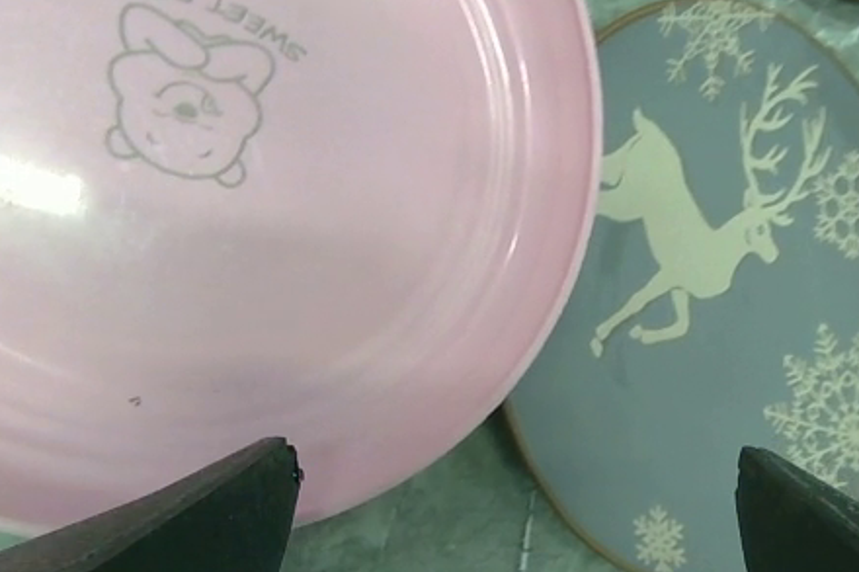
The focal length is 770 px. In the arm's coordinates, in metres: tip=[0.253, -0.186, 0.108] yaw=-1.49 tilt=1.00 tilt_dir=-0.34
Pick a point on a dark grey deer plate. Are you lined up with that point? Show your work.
Dark grey deer plate: at (746, 305)
Where the gripper would land, going straight down: (427, 440)
Error right in the image ~ 0.151 m
Error up in the image ~ 0.043 m
Image right, in the arm's axes = (cos(yaw), sin(yaw)) = (cos(-1.49), sin(-1.49)) = (0.081, -0.997)
Image up, in the arm's axes = (-sin(yaw), cos(yaw)) = (0.997, 0.081)
Move = error right * image right + error up * image up = 0.151 * (0.081, -0.997) + 0.043 * (0.997, 0.081) = (0.055, -0.147) m
Target = tip + move = (0.253, -0.186) + (0.055, -0.147) = (0.308, -0.333) m
Length of the move = sqrt(0.055**2 + (-0.147)**2) = 0.157 m
Lined up (within 0.02 m)? 0.157 >= 0.02, so no
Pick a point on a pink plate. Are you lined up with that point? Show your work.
Pink plate: at (260, 151)
Where the gripper would land, going straight down: (427, 440)
Error right in the image ~ -0.036 m
Error up in the image ~ 0.069 m
Image right, in the arm's axes = (cos(yaw), sin(yaw)) = (cos(-1.49), sin(-1.49)) = (0.081, -0.997)
Image up, in the arm's axes = (-sin(yaw), cos(yaw)) = (0.997, 0.081)
Move = error right * image right + error up * image up = -0.036 * (0.081, -0.997) + 0.069 * (0.997, 0.081) = (0.066, 0.041) m
Target = tip + move = (0.253, -0.186) + (0.066, 0.041) = (0.319, -0.145) m
Length of the move = sqrt(0.066**2 + 0.041**2) = 0.078 m
Lined up (within 0.02 m)? 0.078 >= 0.02, so no
